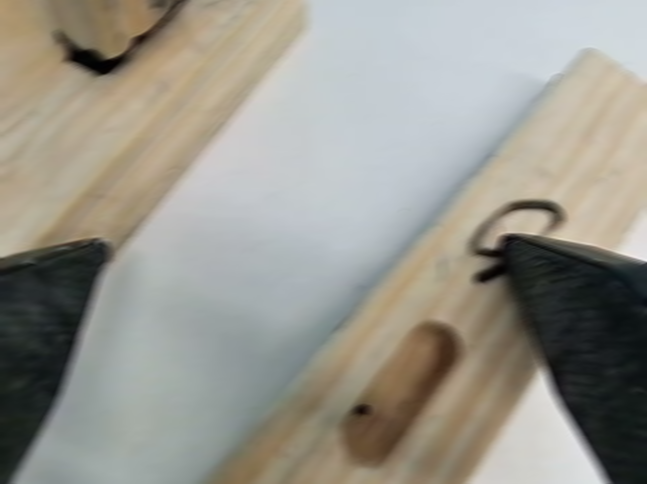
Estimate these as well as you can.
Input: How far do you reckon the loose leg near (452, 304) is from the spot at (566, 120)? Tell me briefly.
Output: It's about 0.064 m.
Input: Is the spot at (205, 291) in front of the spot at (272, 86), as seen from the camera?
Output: yes
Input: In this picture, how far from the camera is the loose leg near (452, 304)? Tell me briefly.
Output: 0.097 m, roughly.
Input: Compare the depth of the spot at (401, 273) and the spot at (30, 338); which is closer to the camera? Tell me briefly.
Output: The spot at (30, 338) is closest.
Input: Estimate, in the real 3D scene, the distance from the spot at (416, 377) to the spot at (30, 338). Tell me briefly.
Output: approx 0.077 m
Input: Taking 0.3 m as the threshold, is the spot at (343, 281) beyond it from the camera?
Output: no
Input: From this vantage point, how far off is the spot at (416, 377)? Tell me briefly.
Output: That's 0.093 m.
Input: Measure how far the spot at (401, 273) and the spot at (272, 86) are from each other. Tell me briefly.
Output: Around 0.078 m.
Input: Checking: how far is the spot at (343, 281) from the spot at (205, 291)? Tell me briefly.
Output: That's roughly 0.038 m.
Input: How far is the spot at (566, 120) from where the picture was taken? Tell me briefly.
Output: I'd say 0.118 m.
